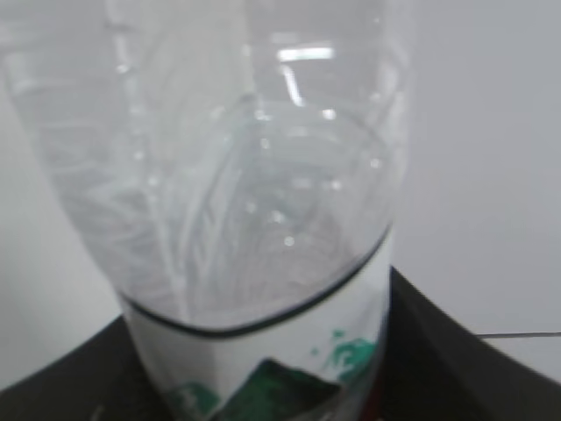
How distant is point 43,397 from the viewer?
6.3 cm

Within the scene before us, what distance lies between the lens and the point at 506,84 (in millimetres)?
322

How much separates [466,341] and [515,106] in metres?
0.301

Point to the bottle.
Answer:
[254, 218]

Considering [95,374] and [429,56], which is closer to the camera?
[95,374]

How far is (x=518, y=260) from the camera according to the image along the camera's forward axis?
0.363m

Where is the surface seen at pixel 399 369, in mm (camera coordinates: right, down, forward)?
(24, 36, 88)

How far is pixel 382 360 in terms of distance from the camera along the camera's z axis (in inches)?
3.88

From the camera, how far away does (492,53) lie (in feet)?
1.033

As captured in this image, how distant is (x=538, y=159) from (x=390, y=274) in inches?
11.60

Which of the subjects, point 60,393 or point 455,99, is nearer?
point 60,393

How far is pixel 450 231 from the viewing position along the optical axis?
358 millimetres

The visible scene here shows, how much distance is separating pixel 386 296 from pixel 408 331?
0.014 meters

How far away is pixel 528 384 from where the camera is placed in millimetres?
64

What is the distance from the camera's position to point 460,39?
313 mm

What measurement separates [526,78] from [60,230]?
1.123ft

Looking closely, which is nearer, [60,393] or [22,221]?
[60,393]

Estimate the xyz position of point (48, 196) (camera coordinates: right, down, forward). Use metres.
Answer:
(-0.145, 0.001, 0.270)
